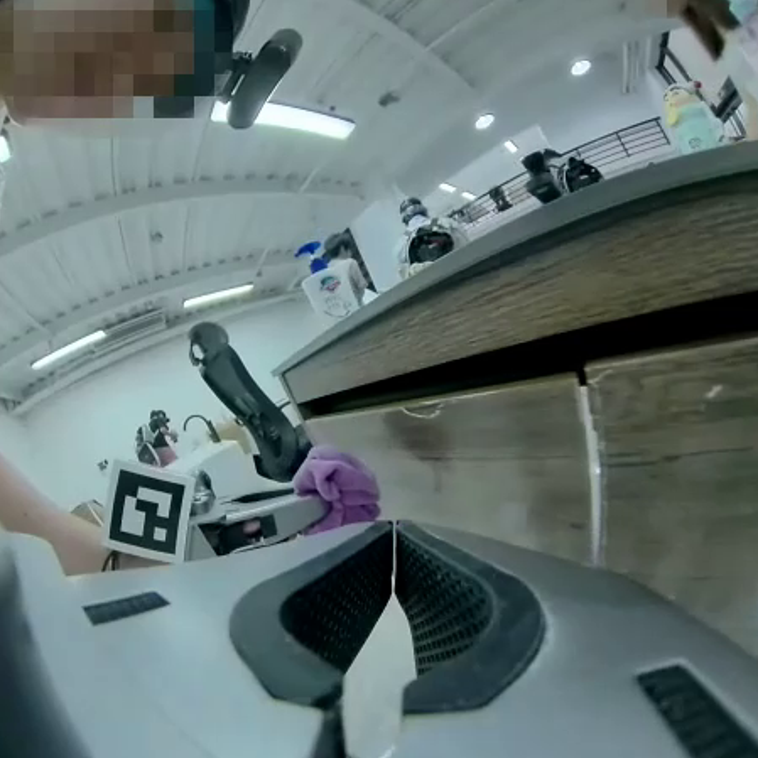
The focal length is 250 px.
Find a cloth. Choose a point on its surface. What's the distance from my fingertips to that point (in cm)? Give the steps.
Where the fingertips would meet: pixel (377, 516), depth ≈ 10.7 cm
Cloth: pixel (343, 485), depth ≈ 23.0 cm
Forward = object depth - fingertip depth = 23.0 - 10.7 = 12.3 cm
Right of the fingertips ≈ -4.0 cm
Down from the fingertips ≈ 3.0 cm
Distance = √(forward² + right² + down²) = √(12.3² + (-4.0)² + 3.0²) = 13.3 cm
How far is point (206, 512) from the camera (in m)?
0.16
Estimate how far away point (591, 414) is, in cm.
13.5
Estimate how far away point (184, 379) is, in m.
3.75
